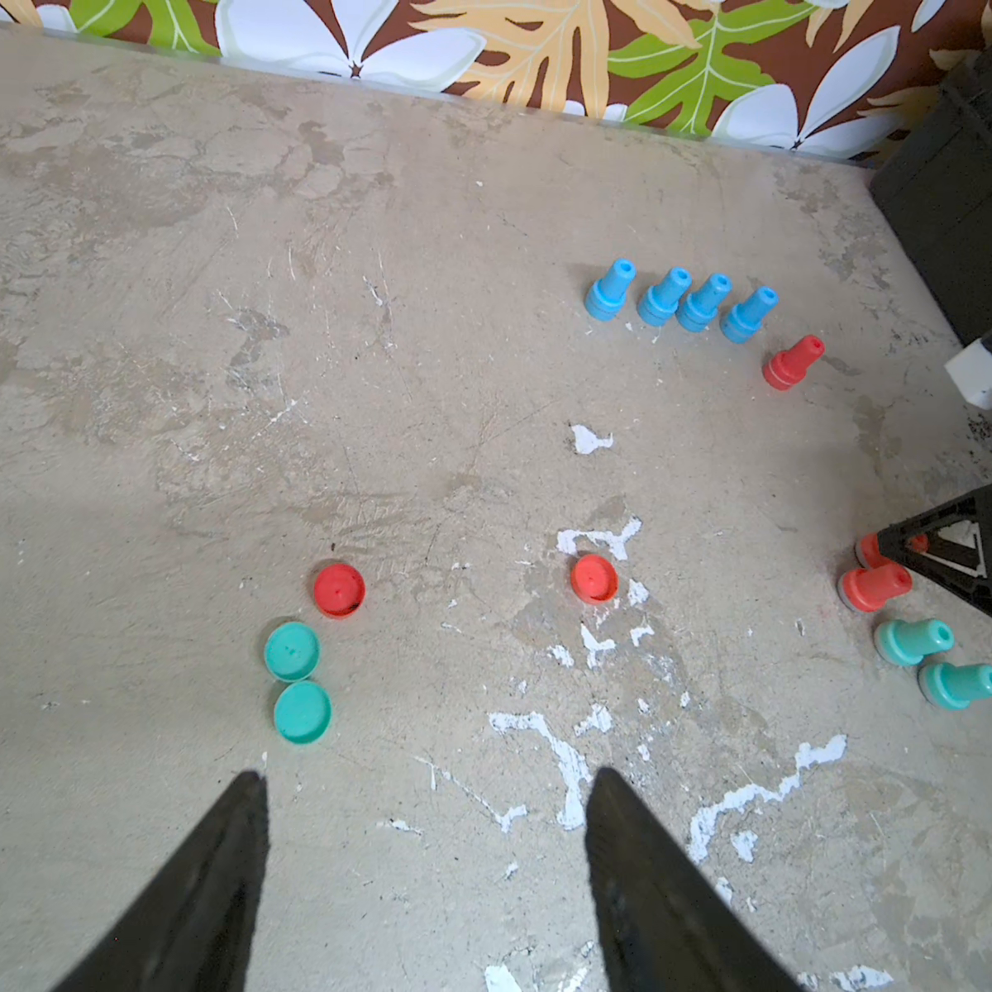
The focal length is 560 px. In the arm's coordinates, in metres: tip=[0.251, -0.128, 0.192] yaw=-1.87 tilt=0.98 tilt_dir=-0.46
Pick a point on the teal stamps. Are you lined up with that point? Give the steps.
Teal stamps: at (912, 641)
Where the gripper would land, going straight down: (338, 804)
Offset right in the picture ≈ 0.337 m
Offset up in the picture ≈ 0.080 m
Picture right, in the arm's axes = (cos(yaw), sin(yaw)) = (cos(-1.87), sin(-1.87)) = (-0.295, -0.956)
Picture up, in the arm's axes = (-sin(yaw), cos(yaw)) = (0.956, -0.295)
Move = offset right * picture right + offset up * picture up = 0.337 * (-0.295, -0.956) + 0.080 * (0.956, -0.295) = (-0.023, -0.346) m
New position = tip + move = (0.251, -0.128) + (-0.023, -0.346) = (0.228, -0.474) m
Length of the move = sqrt((-0.023)^2 + (-0.346)^2) = 0.347 m
Lined up (within 0.02 m)? 0.347 >= 0.02, so no
